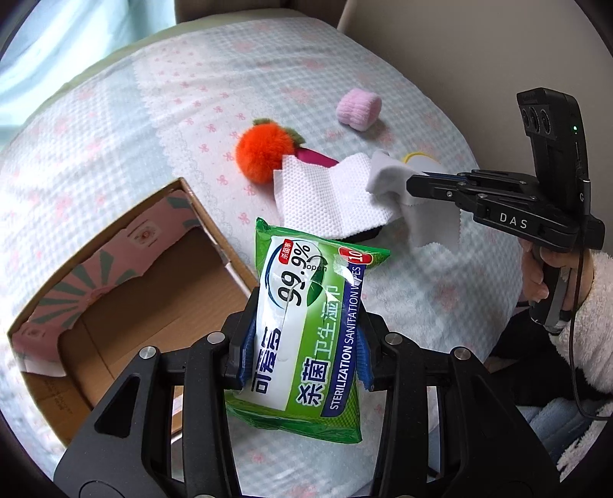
From the open cardboard box at (125, 306) to the spot at pixel (153, 249) it is 8.4 centimetres.
The straight-line distance between the spot at pixel (328, 184) and the spot at pixel (342, 417) is 23.1 centimetres.
The estimated depth of the spot at pixel (118, 263) from the camera is 17.8 centimetres.
The z-distance from the camera to the open cardboard box at (125, 306) is 20.8 centimetres.
Looking at the spot at pixel (304, 75) and the spot at pixel (270, 137), what sits nearer the lens is the spot at pixel (270, 137).
